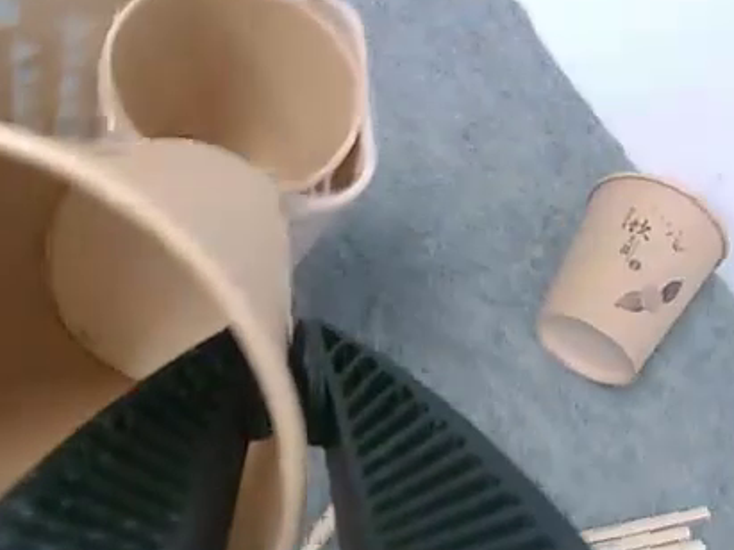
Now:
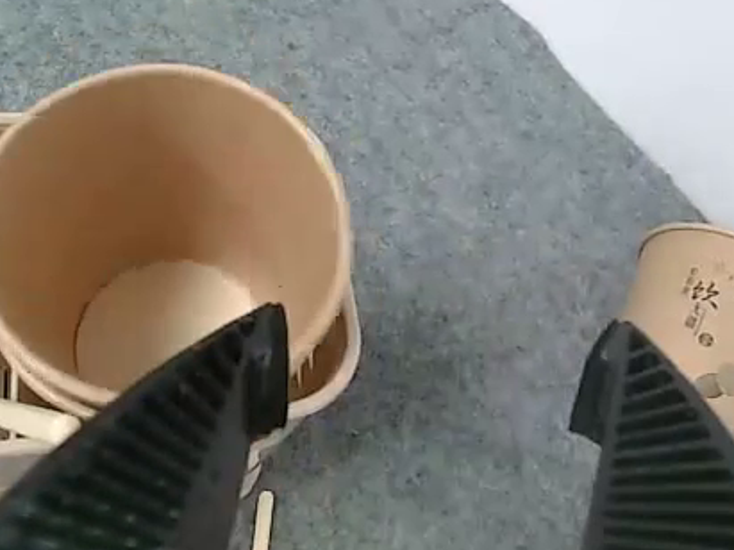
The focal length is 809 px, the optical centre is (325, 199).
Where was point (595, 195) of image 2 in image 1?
[558, 152]
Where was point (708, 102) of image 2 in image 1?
[662, 85]
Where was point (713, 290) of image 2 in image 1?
[646, 226]
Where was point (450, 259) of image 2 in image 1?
[431, 188]
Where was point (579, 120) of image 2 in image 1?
[552, 89]
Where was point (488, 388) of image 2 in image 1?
[452, 296]
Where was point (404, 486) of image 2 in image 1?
hidden
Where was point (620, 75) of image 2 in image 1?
[591, 55]
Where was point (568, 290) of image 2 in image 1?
[527, 226]
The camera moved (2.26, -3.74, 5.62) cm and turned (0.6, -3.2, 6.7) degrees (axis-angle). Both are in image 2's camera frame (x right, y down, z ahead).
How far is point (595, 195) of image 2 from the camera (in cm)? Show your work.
Match in image 1: (558, 152)
Lens distortion: small
With the camera's turn undone = (558, 152) rotated by (-0.6, 3.2, -6.7) degrees = (601, 130)
Parallax in y = 130 - 195 = -65 px
Pixels from centre = 130 - 199 = -69 px
Depth = (focal length * move down - pixels from centre * move ahead) / parallax = (809 * (-3.74) - (-69) * 5.62) / (-65) = (-3025.66 - (-387.78)) / (-65) = -2637.88 / (-65) = 40.6 cm
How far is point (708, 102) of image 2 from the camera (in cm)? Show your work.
Match in image 1: (662, 85)
Lens distortion: small
With the camera's turn undone = (662, 85) rotated by (-0.6, 3.2, -6.7) degrees = (700, 49)
Parallax in y = 49 - 102 = -53 px
Pixels from centre = 49 - 199 = -150 px
Depth = (focal length * move down - pixels from centre * move ahead) / parallax = (809 * (-3.74) - (-150) * 5.62) / (-53) = (-3025.66 - (-843)) / (-53) = -2182.66 / (-53) = 41.2 cm
